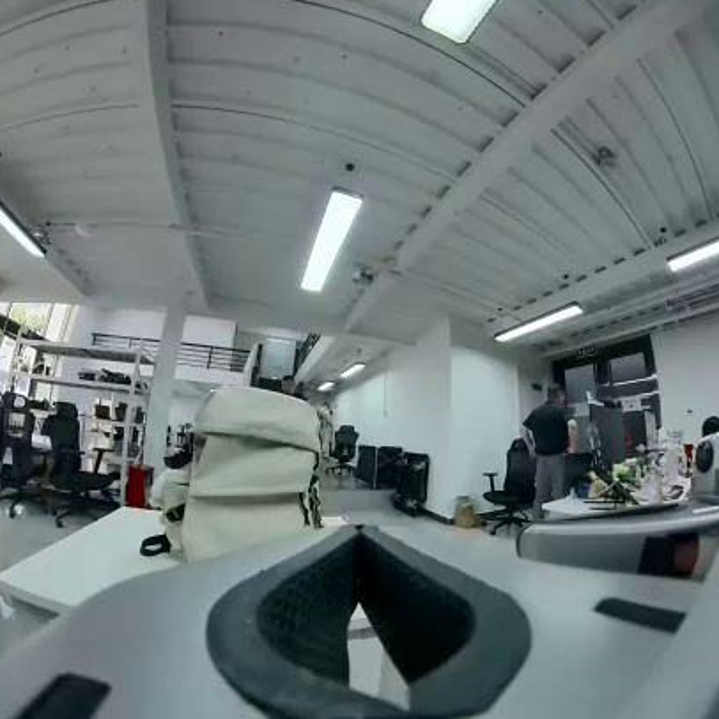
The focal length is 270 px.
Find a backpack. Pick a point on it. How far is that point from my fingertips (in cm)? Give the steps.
Where the fingertips would meet: at (373, 523), depth ~ 11.0 cm
Backpack: at (248, 479), depth ~ 50.4 cm
Ahead = object depth - fingertip depth = 50.4 - 11.0 = 39.4 cm
Right of the fingertips ~ -22.3 cm
Down from the fingertips ~ 10.4 cm
Distance = sqrt(ahead**2 + right**2 + down**2) = sqrt(39.4**2 + (-22.3)**2 + 10.4**2) = 46.5 cm
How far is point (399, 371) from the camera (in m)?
4.598
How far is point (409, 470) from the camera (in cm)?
372.7
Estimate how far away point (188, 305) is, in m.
3.217
